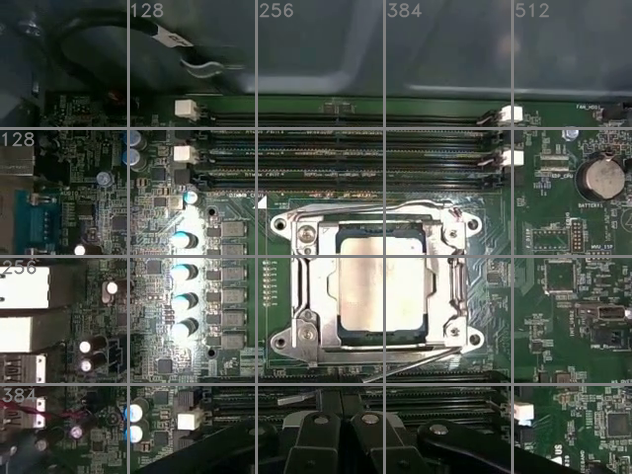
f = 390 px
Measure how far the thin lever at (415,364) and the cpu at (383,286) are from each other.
Measured in 3D, the distance from the thin lever at (415,364) to the cpu at (383,286) is 42 millimeters.
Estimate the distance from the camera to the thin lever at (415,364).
The thin lever at (415,364) lies at roughly 189 millimeters from the camera.
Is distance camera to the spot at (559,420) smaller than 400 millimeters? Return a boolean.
True
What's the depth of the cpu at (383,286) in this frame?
Looking through the camera, the cpu at (383,286) is about 183 millimeters away.
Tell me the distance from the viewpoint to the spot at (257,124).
The scene depth at the spot at (257,124) is 186 millimeters.
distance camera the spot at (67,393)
Relative to the camera, the spot at (67,393) sits at a depth of 180 millimeters.
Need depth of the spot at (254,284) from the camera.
The spot at (254,284) appears at a camera distance of 187 millimeters.
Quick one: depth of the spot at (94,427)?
The spot at (94,427) is at a depth of 181 millimeters.
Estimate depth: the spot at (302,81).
Along the camera's viewing axis, the spot at (302,81) is 186 millimeters out.
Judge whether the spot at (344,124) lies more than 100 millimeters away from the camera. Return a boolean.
True
